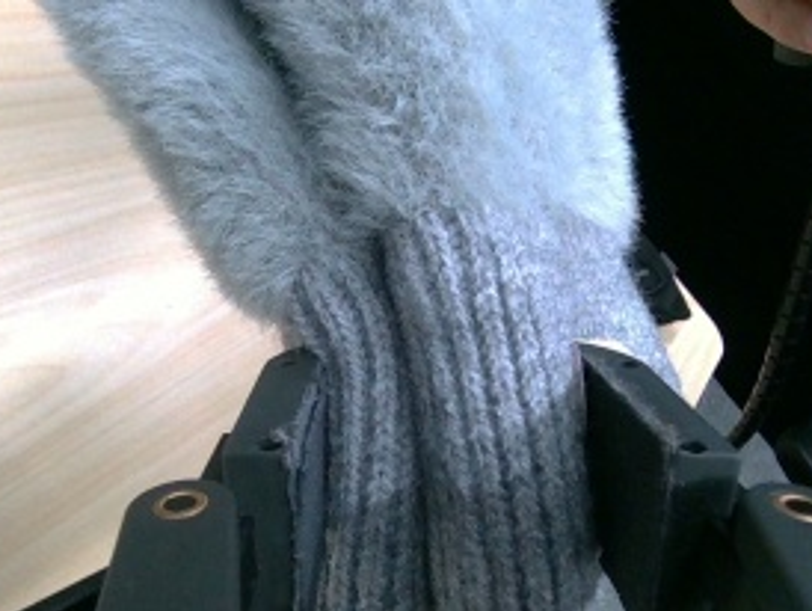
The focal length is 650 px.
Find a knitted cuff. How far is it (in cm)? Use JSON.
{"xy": [487, 318], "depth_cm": 8.8}
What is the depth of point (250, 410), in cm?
8.1
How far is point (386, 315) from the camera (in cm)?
9.4
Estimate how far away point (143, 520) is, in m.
0.064
